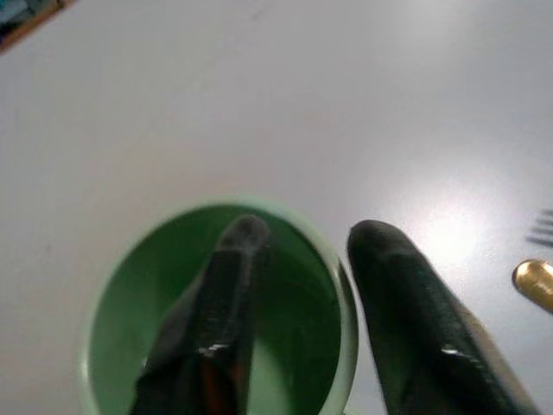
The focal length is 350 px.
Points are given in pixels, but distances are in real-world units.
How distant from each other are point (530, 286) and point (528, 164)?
69mm

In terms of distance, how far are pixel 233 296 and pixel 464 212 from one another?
162mm

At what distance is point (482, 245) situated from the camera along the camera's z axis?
0.176 m

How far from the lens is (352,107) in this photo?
23.0cm

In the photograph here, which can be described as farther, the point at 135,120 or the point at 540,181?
the point at 135,120

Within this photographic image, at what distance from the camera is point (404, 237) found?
0.087 meters

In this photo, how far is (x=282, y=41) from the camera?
0.896 feet

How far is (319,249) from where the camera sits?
0.110 metres

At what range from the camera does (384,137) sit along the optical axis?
0.216 m

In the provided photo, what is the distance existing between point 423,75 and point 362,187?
0.307 feet

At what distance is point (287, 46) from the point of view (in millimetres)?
270

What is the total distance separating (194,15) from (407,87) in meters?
0.200

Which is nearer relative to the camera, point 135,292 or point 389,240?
point 389,240

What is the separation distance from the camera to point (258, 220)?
98mm

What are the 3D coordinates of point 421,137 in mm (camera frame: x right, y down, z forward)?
(85, -41, 211)

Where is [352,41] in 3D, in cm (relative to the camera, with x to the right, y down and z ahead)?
(5.4, -12.1, 25.7)

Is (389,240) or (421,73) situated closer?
(389,240)

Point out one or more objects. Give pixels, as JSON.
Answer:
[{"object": "green mug", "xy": [294, 320]}]
